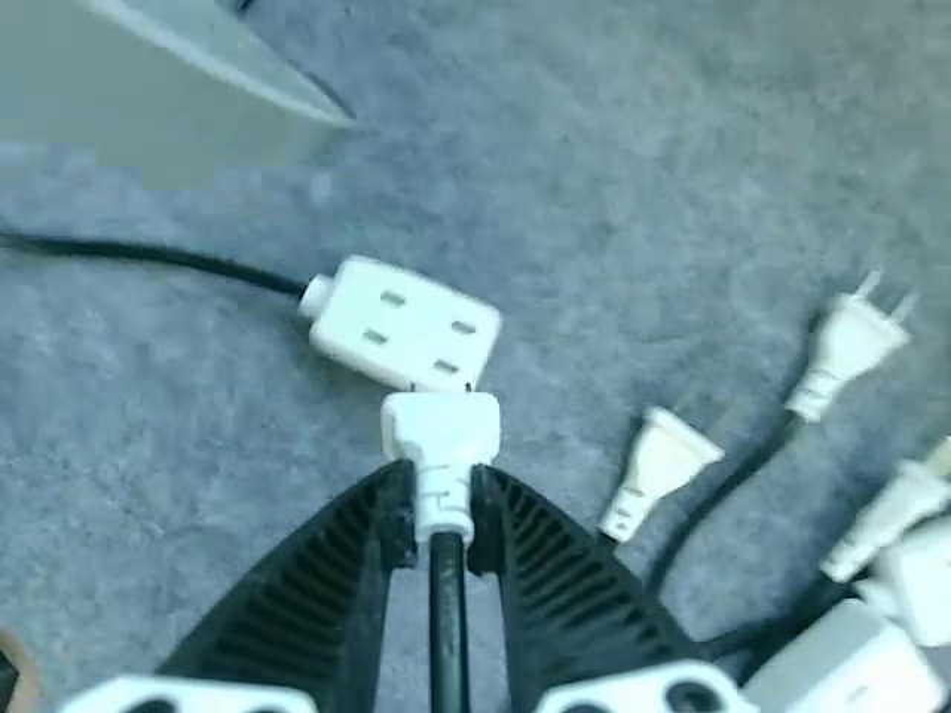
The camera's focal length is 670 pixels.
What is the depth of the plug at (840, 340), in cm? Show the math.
Real size ~ 1.8 cm
Opposite edges: (825, 322), (867, 370)
Apparent size = sqrt((867 - 825)**2 + (370 - 322)**2) = 64 px
Depth = focal length * real size / apparent size = 670 * 1.8 / 64 = 18.8 cm
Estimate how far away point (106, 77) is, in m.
0.21
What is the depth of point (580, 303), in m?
0.21
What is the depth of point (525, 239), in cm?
21.1
